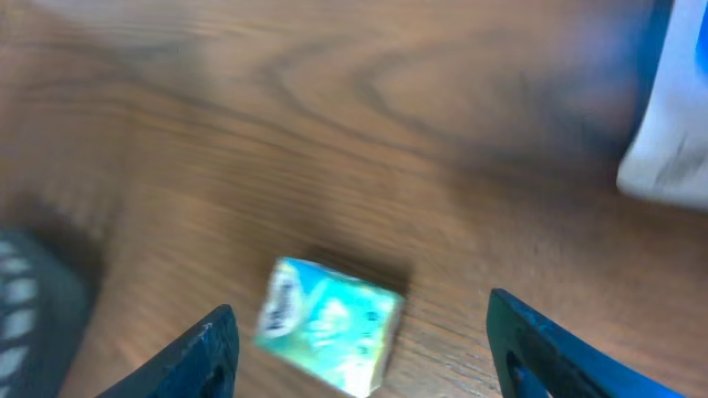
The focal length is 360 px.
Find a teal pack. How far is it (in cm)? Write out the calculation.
Position in the image: (328, 321)
Edge pixels: (309, 372), (345, 275)
Size in pixels = √((345 - 309)² + (372 - 275)²) = 103 px
Physical size ≈ 5.4 cm
Distance from the camera = focal length × physical size / size in pixels = 360 × 5.4 / 103 = 18.9 cm
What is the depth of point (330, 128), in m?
0.253
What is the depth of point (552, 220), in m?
0.183
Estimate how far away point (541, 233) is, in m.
0.184
